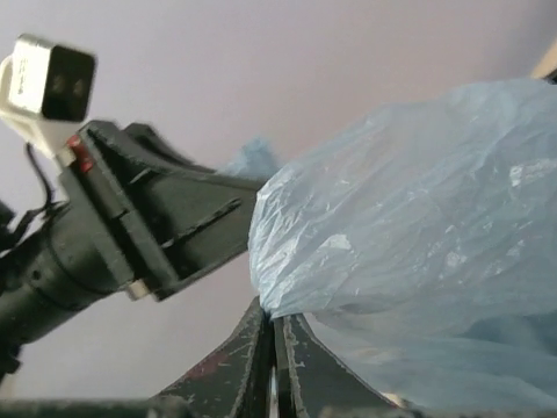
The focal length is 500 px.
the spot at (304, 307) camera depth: 13 cm.
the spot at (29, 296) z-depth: 29 cm.
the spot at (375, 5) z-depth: 70 cm.
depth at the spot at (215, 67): 66 cm.
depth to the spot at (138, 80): 64 cm.
